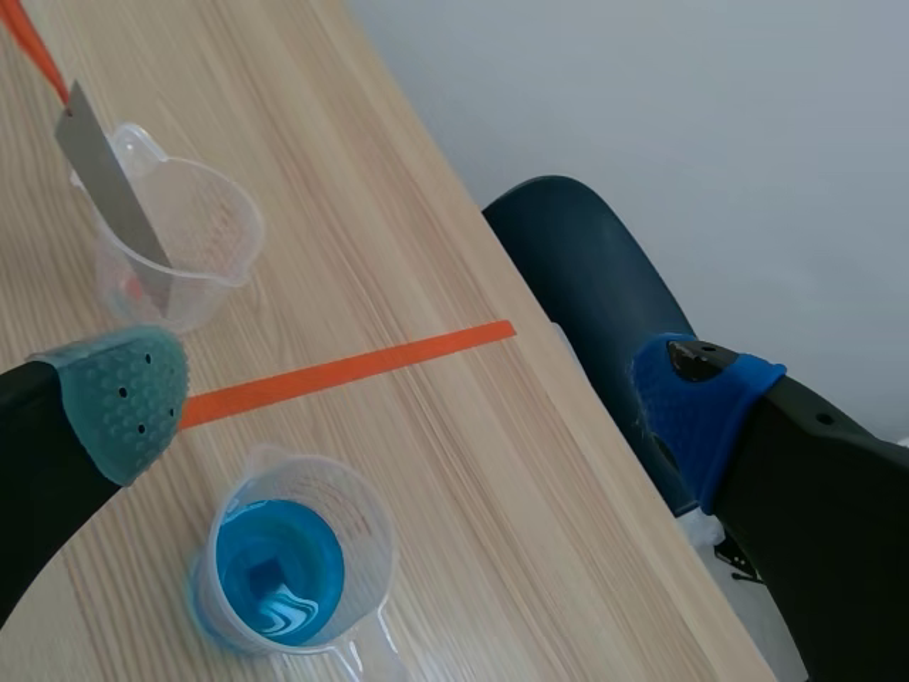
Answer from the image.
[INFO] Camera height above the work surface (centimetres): 35.7
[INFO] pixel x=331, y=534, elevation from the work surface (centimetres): 3.7
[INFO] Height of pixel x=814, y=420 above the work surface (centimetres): 32.7
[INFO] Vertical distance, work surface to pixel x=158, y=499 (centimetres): 0.0
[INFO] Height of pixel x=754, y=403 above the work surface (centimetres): 32.1
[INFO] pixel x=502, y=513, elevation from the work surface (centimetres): 0.0
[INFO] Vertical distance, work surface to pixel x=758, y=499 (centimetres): 31.3
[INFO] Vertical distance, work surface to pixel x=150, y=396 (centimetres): 25.8
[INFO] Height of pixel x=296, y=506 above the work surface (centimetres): 4.0
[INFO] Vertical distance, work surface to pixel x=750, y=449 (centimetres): 31.6
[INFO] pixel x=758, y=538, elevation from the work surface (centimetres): 31.0
